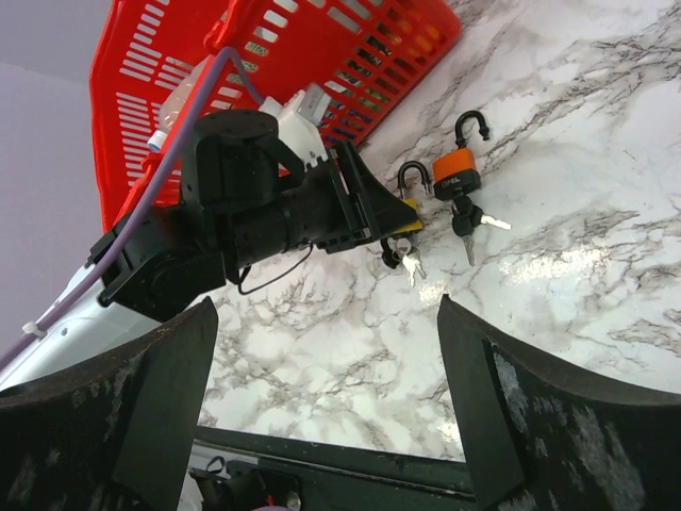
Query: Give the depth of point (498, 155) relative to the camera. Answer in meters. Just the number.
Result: 0.414
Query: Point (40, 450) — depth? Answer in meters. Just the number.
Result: 0.064
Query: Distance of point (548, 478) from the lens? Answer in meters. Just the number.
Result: 0.072
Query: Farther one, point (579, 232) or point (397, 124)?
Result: point (397, 124)
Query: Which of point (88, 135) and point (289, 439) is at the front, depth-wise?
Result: point (289, 439)
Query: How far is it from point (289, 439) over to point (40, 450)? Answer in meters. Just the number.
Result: 0.603
